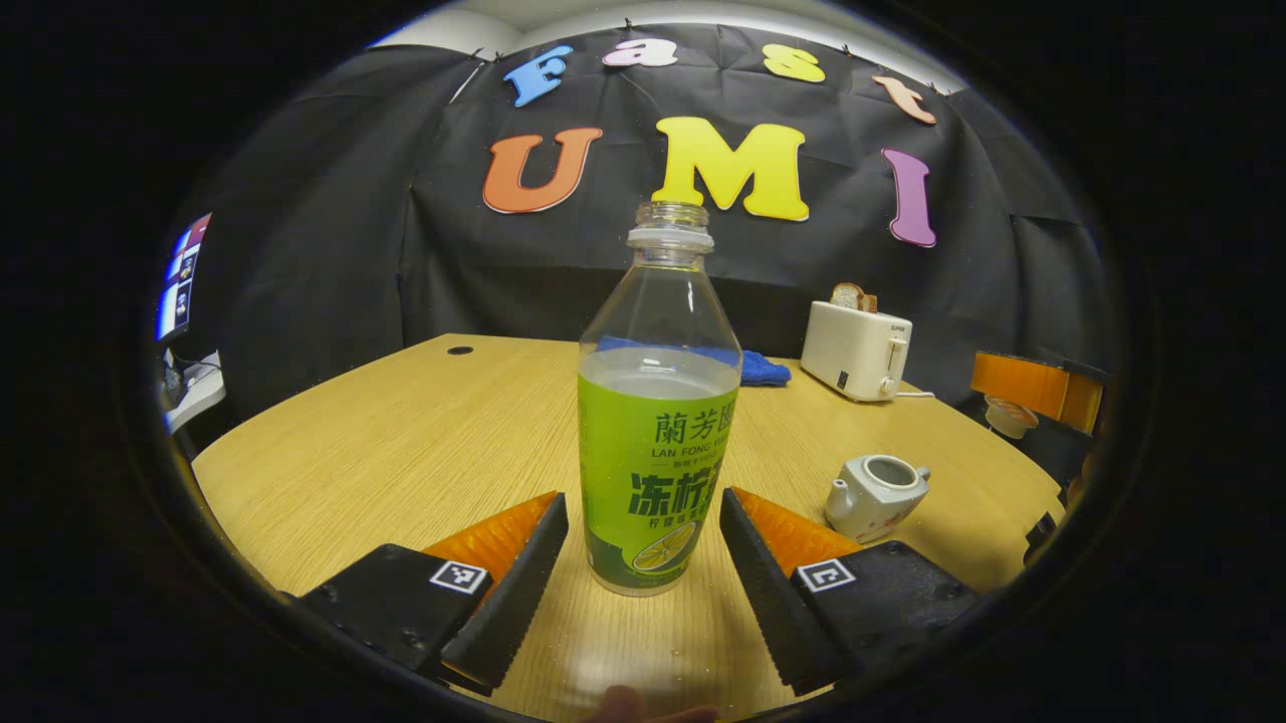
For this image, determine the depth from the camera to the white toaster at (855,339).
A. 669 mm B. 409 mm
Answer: B
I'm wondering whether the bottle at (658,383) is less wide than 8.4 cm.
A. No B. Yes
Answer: B
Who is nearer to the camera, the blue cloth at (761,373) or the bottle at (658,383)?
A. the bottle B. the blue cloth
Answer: A
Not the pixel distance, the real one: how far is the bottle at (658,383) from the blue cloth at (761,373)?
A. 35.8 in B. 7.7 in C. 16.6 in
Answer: C
